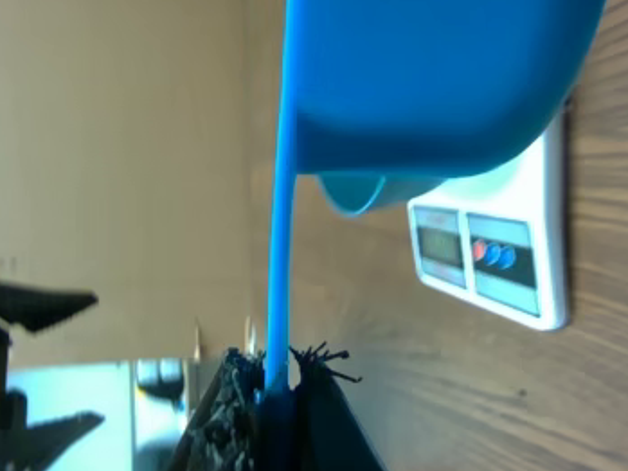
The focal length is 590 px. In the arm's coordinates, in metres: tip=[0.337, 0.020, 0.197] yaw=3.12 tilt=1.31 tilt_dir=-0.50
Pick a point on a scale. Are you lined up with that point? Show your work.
Scale: at (486, 222)
Going straight down, the gripper lands: right of the picture
Error right in the picture ≈ -0.220 m
Error up in the picture ≈ 0.014 m
Picture right, in the arm's axes = (cos(yaw), sin(yaw)) = (cos(3.12), sin(3.12)) = (-1.000, 0.022)
Picture up, in the arm's axes = (-sin(yaw), cos(yaw)) = (-0.022, -1.000)
Move = error right × picture right + error up × picture up = -0.220 × (-1.000, 0.022) + 0.014 × (-0.022, -1.000) = (0.220, -0.019) m
Target = tip + move = (0.337, 0.020) + (0.220, -0.019) = (0.557, 0.001) m
Length of the move = √(0.220² + (-0.019)²) = 0.221 m
Lined up (within 0.02 m)? 0.221 ≥ 0.02, so no
